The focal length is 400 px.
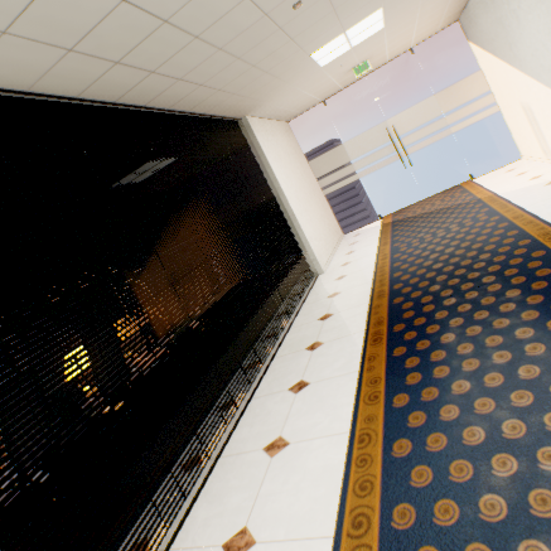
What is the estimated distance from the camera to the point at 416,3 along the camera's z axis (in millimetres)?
5467

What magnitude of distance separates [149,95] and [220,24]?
103cm

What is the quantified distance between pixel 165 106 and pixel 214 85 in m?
0.63

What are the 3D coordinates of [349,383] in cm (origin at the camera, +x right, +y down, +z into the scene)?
(54, 82, 327)

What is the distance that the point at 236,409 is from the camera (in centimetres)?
364

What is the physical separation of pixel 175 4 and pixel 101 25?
54cm

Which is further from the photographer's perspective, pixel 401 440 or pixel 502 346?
pixel 502 346

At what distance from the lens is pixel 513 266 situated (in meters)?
3.93

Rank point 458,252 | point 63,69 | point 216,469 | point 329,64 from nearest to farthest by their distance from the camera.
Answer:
point 63,69, point 216,469, point 458,252, point 329,64

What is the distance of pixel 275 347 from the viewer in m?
4.77

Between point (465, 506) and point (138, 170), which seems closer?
point (465, 506)

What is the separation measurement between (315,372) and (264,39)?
10.7 feet

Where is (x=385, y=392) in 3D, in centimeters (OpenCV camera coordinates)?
(72, 78, 294)

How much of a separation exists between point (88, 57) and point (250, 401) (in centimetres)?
308

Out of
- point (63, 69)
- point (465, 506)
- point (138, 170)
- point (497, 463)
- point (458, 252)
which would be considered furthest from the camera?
point (458, 252)

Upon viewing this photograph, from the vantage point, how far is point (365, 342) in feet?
12.5

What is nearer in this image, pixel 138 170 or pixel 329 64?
pixel 138 170

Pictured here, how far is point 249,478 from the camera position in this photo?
107 inches

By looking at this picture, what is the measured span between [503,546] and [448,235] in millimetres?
4673

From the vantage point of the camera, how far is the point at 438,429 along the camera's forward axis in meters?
2.39

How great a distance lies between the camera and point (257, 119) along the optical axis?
7241mm

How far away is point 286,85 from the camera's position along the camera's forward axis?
6093mm

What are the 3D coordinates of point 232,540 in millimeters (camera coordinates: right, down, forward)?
(-250, 1412, 2269)
